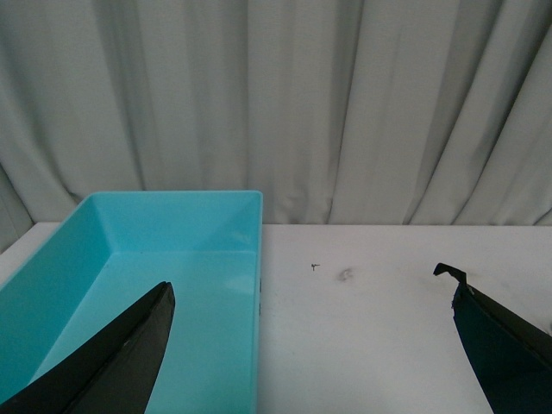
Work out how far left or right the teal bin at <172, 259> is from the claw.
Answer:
160 millimeters left
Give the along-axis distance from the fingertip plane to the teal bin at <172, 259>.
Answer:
about 328 millimeters
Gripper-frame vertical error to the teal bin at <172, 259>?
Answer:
245 millimeters down
